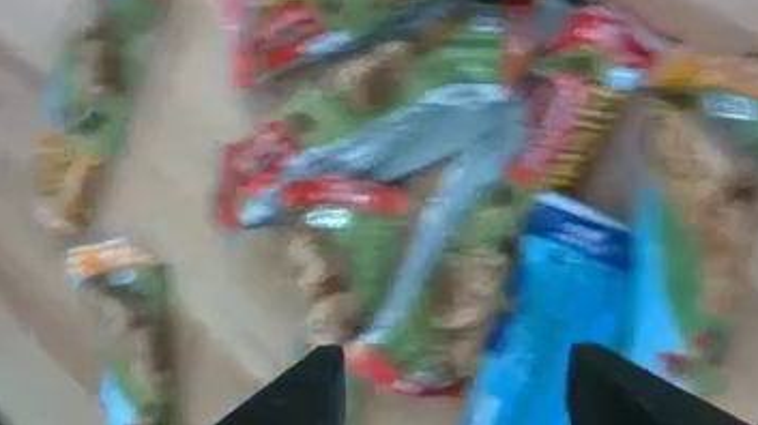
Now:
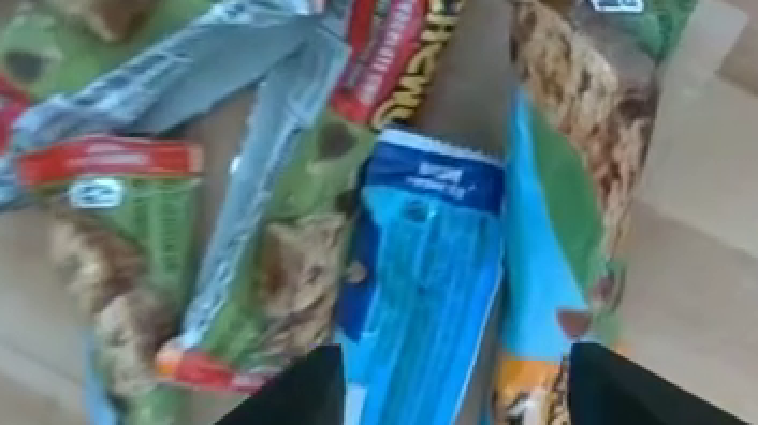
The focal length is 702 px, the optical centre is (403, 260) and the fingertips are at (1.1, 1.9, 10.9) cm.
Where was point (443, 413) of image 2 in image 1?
out of view
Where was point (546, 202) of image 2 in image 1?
[660, 263]
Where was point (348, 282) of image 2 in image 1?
[501, 311]
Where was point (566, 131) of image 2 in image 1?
[680, 206]
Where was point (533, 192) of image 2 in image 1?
[651, 253]
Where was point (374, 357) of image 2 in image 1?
[510, 374]
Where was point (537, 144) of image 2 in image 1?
[657, 215]
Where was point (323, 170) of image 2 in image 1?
[489, 216]
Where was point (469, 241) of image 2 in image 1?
[598, 288]
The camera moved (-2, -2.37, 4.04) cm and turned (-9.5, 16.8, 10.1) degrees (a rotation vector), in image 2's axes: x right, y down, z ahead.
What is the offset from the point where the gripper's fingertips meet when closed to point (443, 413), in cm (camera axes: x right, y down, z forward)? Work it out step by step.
Same point in image 1: out of view, so can't triangulate
Depth by eye ≈ 16.4 cm
Right of the camera = (x - centre x) × depth / focal length = (443 - 403) × 16.4 / 702 = 0.9 cm
Down from the camera = (y - centre y) × depth / focal length = (413 - 260) × 16.4 / 702 = 3.6 cm
From the fingertips = (right, down, depth) - fingertips = (0.9, 3.6, 16.4) - (1.1, 1.9, 10.9) = (-0.2, 1.7, 5.5) cm
If I closed now, would that point be between the fingertips? no
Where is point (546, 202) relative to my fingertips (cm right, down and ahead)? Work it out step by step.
Same point in image 1: (660, 263)
Lens distortion: small
Without the rotation = (660, 263) rotated by (9.5, -16.8, -10.1) degrees = (433, 123)
Disparity in x = 433 - 546 = -113 px
Pixels from centre = 433 - 403 = 30 px
Depth = (focal length × move right - pixels from centre × move ahead) / disparity = (702 × (-2) - 30 × 4.04) / (-113) = (-1404 - 121.2) / (-113) = -1525.2 / (-113) = 13.5 cm
Right of the camera = (x - centre x) × depth / focal length = (546 - 403) × 13.5 / 702 = 2.8 cm
Down from the camera = (y - centre y) × depth / focal length = (202 - 260) × 13.5 / 702 = -1.1 cm
From the fingertips = (right, down, depth) - fingertips = (2.8, -1.1, 13.5) - (1.1, 1.9, 10.9) = (1.7, -3.0, 2.6) cm
If I closed now, would that point be between the fingertips? no
